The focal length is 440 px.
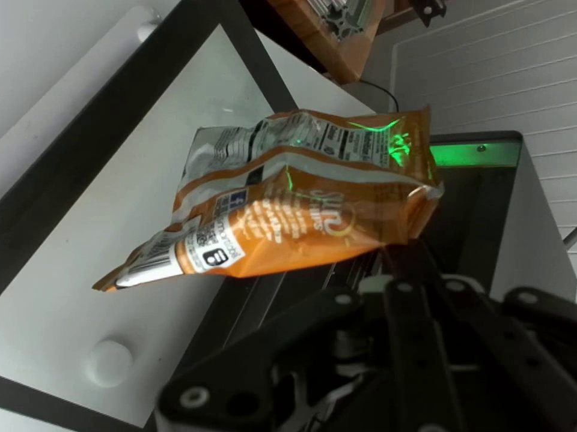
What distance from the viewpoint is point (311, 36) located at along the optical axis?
469 mm

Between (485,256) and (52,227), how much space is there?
244 millimetres

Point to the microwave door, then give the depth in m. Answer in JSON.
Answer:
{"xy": [171, 138], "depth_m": 0.284}

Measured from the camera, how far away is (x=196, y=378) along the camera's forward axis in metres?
0.092

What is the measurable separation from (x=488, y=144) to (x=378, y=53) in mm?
1995

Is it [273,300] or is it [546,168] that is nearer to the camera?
[273,300]

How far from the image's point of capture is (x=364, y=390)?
8.9 cm

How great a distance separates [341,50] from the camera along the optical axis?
480 mm

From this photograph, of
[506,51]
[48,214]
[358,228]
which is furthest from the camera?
[506,51]

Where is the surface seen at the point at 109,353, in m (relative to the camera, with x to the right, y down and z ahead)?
(-0.115, 0.089, 0.296)

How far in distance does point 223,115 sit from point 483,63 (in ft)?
5.694

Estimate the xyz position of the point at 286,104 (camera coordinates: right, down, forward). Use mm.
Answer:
(-1, -92, 366)

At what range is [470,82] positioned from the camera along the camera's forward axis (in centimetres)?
175.2

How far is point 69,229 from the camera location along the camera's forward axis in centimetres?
23.7

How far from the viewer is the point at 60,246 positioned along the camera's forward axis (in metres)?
0.234

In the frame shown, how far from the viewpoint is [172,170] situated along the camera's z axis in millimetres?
288

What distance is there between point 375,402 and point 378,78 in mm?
2183

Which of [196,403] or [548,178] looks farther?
[548,178]
